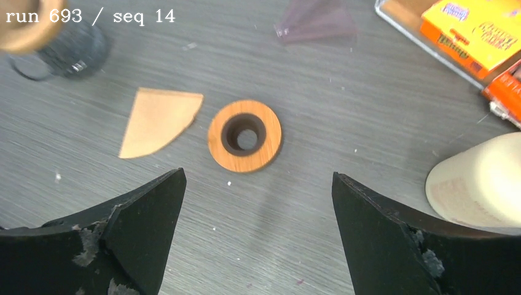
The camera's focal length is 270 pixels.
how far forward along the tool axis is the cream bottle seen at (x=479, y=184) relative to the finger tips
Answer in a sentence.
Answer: In the gripper's forward direction, the gap from the tips to the cream bottle seen at (x=479, y=184) measures 34 mm.
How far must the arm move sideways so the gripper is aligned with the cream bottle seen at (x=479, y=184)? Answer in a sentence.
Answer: I need to move sideways to line up with the cream bottle seen at (x=479, y=184), and the move is 184 mm right.
